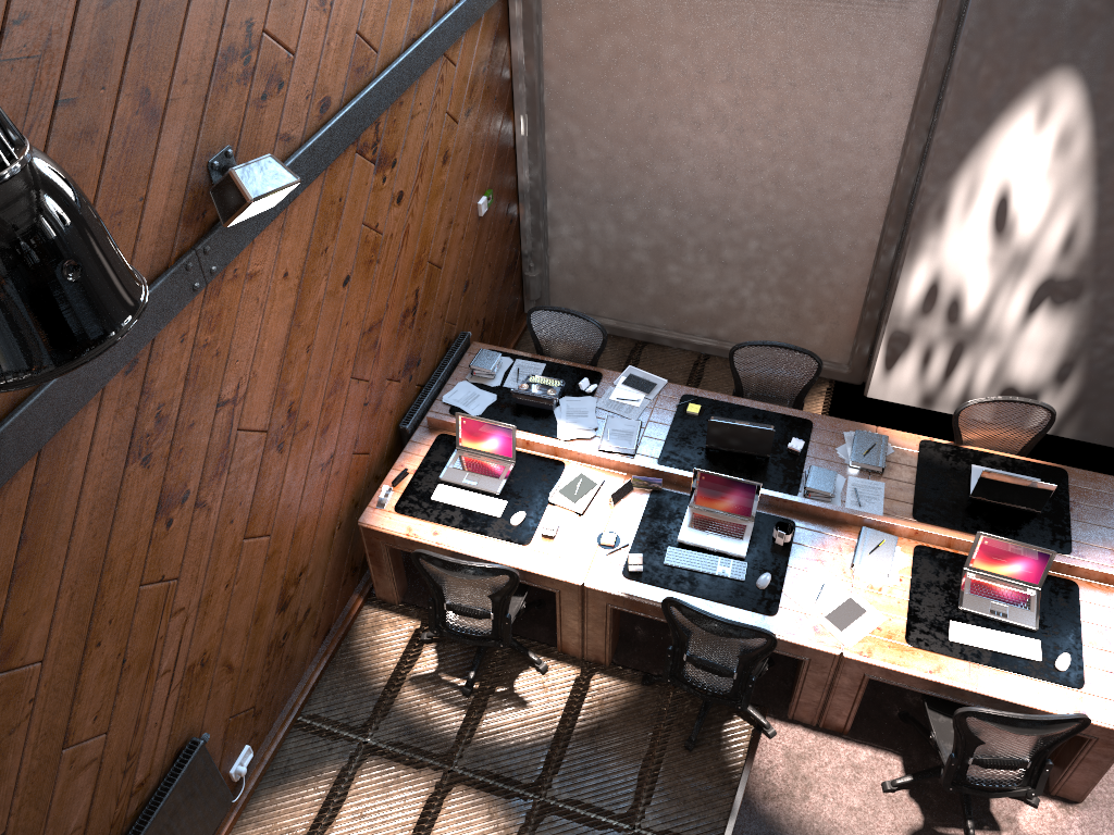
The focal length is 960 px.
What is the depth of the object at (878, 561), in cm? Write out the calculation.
Edge pixels: (880, 530), (864, 585)
Actual size ≈ 31.3 cm
Size in the image = √((880 - 864)² + (585 - 530)²) = 57 px
Depth = focal length × actual size / size in the image = 960 × 31.3 / 57 = 527.2 cm
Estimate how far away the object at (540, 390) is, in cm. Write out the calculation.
Edge pixels: (512, 389), (559, 397)
Actual size ≈ 31.0 cm
Size in the image = √((559 - 512)² + (397 - 389)²) = 48 px
Depth = focal length × actual size / size in the image = 960 × 31.0 / 48 = 620.0 cm
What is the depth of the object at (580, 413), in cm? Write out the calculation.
Edge pixels: (558, 419), (596, 419)
Actual size ≈ 24.2 cm
Size in the image = 596 - 558 = 38 px
Depth = focal length × actual size / size in the image = 960 × 24.2 / 38 = 611.4 cm
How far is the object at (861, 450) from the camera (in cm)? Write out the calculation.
Edge pixels: (836, 451), (893, 451)
Actual size ≈ 34.6 cm
Size in the image = 893 - 836 = 57 px
Depth = focal length × actual size / size in the image = 960 × 34.6 / 57 = 582.7 cm
